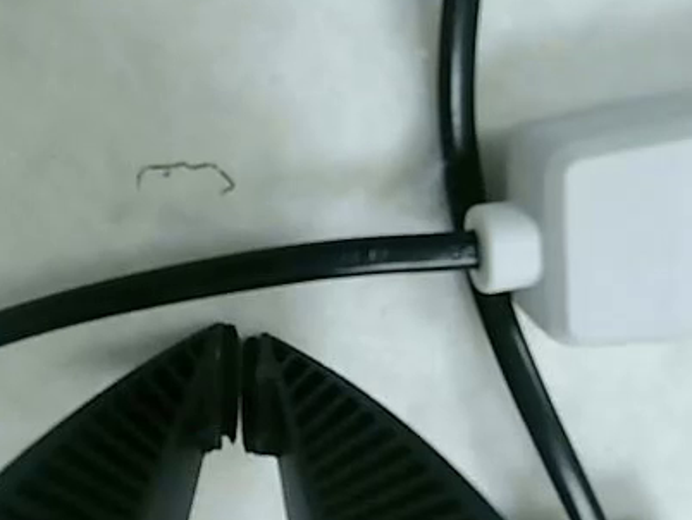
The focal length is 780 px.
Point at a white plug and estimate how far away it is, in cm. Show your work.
Pixel: (672, 205)
Edges: (657, 96), (682, 334)
Apparent span = √((682 − 657)² + (334 − 96)²) = 239 px
Real span ≈ 3.3 cm
Distance from the camera = focal length × real span ÷ apparent span = 780 × 3.3 ÷ 239 = 10.8 cm
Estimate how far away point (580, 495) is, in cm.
12.1
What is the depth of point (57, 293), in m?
0.107
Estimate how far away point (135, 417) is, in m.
0.105
